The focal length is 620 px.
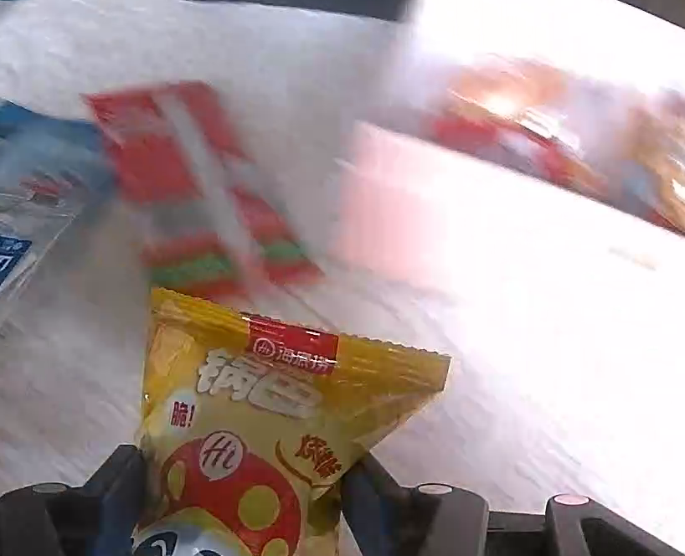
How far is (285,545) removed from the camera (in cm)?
10.7

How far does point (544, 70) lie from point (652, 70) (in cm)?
9.9

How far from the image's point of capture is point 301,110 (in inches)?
12.20

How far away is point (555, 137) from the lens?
0.883ft

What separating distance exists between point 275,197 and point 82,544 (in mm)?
198

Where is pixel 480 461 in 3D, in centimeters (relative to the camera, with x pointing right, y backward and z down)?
(4.8, -20.3, 6.1)

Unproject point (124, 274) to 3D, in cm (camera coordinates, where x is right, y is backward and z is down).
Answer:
(-8.5, -23.4, -0.2)

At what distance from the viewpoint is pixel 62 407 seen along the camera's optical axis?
7.67 inches

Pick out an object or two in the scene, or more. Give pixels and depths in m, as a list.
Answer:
- yellow snack bag (275, 464): 0.113 m
- yellow chip bag (275, 414): 0.120 m

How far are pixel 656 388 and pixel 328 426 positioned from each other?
175 mm

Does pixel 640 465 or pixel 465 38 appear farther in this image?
pixel 465 38

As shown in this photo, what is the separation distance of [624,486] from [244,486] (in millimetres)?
158

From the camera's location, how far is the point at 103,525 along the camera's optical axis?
0.295 ft

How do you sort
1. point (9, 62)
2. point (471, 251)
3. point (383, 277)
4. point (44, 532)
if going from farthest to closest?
point (9, 62)
point (383, 277)
point (471, 251)
point (44, 532)

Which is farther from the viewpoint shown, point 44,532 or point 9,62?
point 9,62

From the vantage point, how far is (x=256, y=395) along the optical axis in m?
0.123

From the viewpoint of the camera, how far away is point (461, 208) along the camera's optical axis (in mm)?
209

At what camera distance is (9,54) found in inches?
12.87
